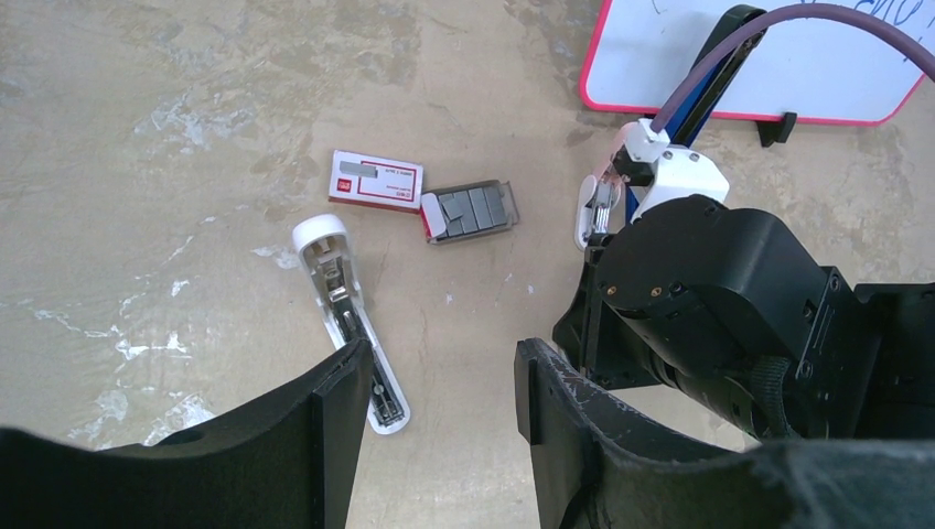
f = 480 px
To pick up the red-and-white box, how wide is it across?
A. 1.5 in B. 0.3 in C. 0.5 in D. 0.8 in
A. 1.5 in
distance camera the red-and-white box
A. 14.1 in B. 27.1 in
A. 14.1 in
